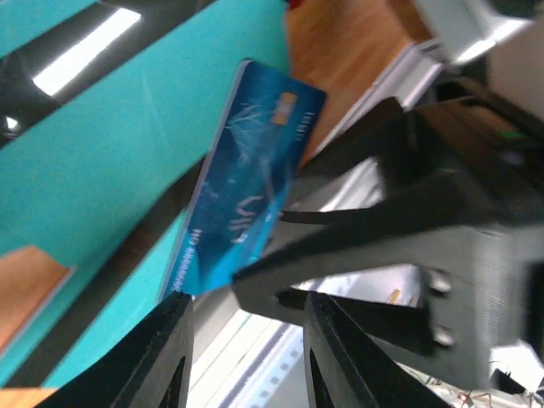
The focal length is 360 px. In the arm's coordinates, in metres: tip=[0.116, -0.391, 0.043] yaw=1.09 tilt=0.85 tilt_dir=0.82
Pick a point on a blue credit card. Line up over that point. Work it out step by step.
Blue credit card: pixel (272, 109)
Where the gripper would land: (173, 248)
Offset right in the picture ≈ 0.044 m
Offset up in the picture ≈ 0.032 m
Picture right, in the arm's axes = (cos(yaw), sin(yaw)) = (cos(1.09), sin(1.09)) = (0.462, 0.887)
Picture up, in the arm's axes = (-sin(yaw), cos(yaw)) = (-0.887, 0.462)
Move = offset right × picture right + offset up × picture up = 0.044 × (0.462, 0.887) + 0.032 × (-0.887, 0.462) = (-0.008, 0.054) m
Target = tip + move = (0.116, -0.391) + (-0.008, 0.054) = (0.108, -0.337) m
Length of the move = √((-0.008)² + 0.054²) = 0.055 m
Lined up to begin with (within 0.02 m)? 0.055 ≥ 0.02, so no
